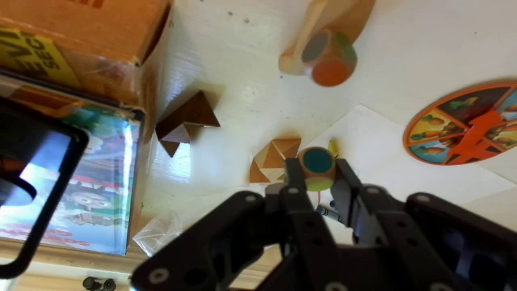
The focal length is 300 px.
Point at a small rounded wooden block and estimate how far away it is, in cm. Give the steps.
Position in the image: (316, 159)
Opposite edges: (313, 147), (325, 189)
Apparent size = sqrt((325 - 313)**2 + (189 - 147)**2) = 44 px
True size ~ 2.4 cm
Distance = focal length * true size / apparent size = 300 * 2.4 / 44 = 16.4 cm
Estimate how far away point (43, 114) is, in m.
0.138
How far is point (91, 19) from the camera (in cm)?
12.4
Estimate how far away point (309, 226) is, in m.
0.096
